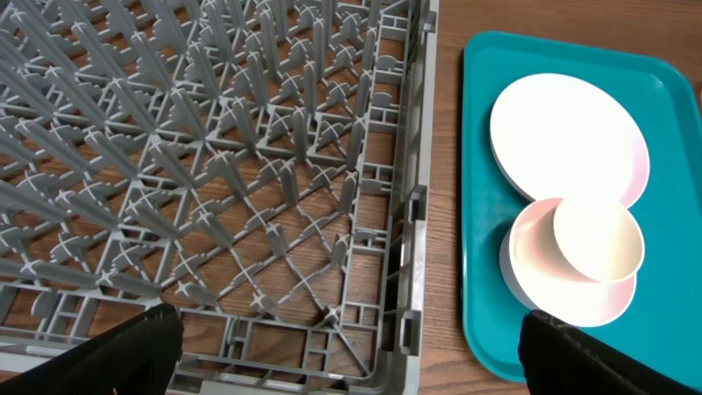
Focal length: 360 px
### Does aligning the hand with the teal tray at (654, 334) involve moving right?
yes

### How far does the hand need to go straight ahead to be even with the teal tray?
about 18.8 cm

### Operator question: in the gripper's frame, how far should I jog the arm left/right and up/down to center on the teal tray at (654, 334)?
right by 30.3 cm; down by 20.5 cm

